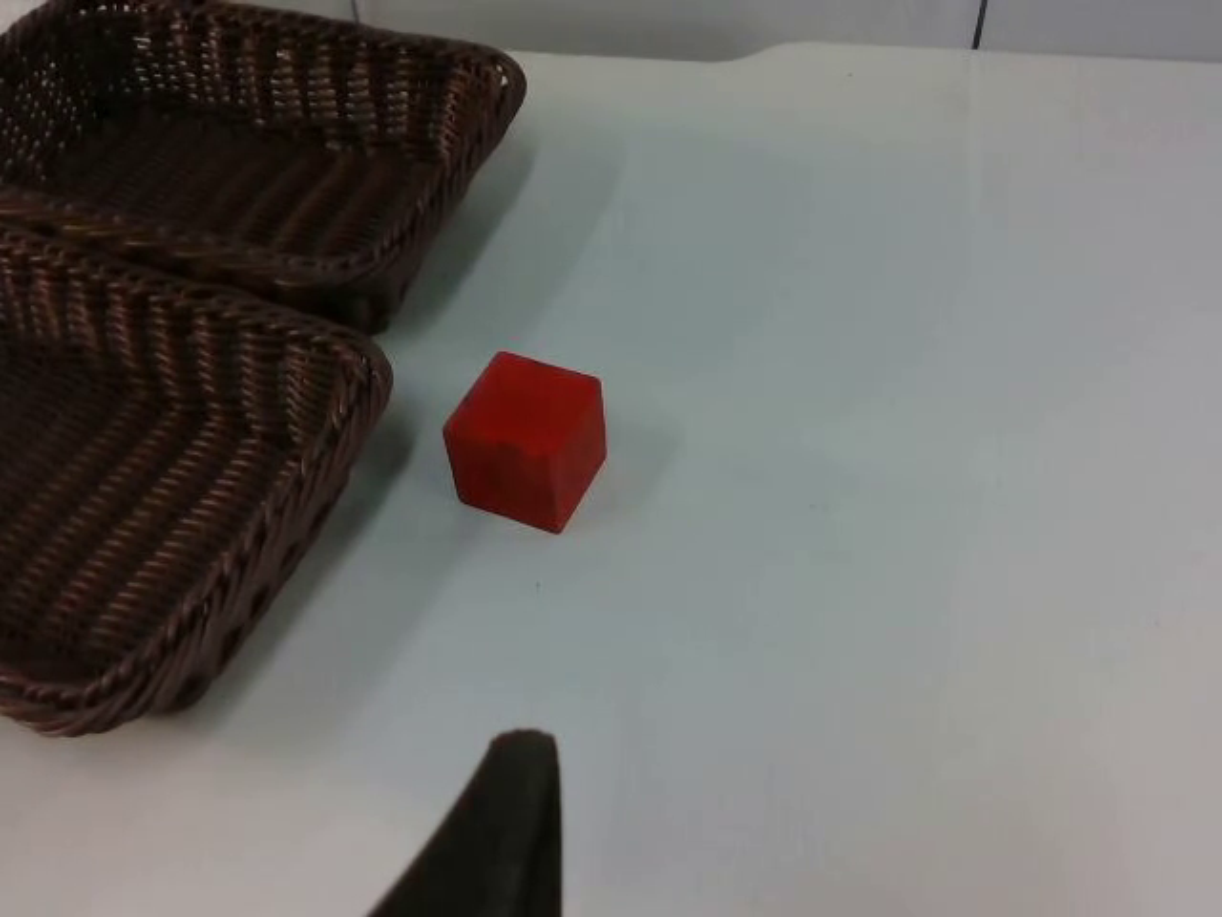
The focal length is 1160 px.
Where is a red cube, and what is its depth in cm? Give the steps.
Location: (527, 428)
Opposite edges: (500, 515), (550, 364)
Size in the image = √((550 − 500)² + (515 − 364)²) = 159 px
Actual size ≈ 6.7 cm
Depth = focal length × actual size / size in the image = 1160 × 6.7 / 159 = 48.9 cm
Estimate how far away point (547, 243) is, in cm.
61.2
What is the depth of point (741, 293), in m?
0.581
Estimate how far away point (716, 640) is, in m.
0.452
